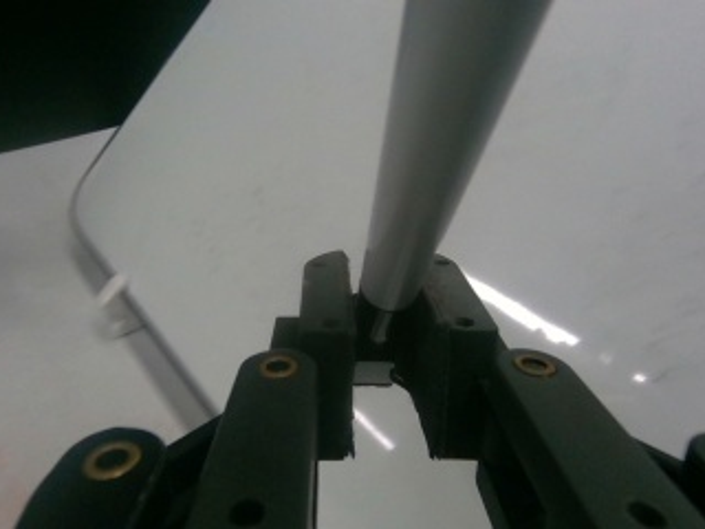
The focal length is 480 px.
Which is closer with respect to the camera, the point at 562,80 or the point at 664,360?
the point at 664,360

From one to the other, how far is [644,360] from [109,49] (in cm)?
57.2

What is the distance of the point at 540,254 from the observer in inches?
6.48

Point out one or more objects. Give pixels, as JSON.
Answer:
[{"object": "grey marker", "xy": [441, 133]}]

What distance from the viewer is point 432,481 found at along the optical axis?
0.15 m

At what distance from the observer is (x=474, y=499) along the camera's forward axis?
0.483 feet

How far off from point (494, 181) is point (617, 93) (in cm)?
5.1

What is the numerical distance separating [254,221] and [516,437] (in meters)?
0.19

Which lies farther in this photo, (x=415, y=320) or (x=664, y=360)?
(x=664, y=360)

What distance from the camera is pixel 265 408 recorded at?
0.203 ft

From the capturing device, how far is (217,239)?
245mm

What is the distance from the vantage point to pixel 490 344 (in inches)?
2.96

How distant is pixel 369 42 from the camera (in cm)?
24.4

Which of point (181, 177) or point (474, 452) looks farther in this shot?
point (181, 177)

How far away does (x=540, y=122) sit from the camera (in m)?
0.18

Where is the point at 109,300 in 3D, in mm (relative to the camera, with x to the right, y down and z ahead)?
(-137, 20, 263)

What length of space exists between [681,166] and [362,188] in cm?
11.5

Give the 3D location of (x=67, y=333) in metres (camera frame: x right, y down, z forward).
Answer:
(-0.172, 0.042, 0.281)
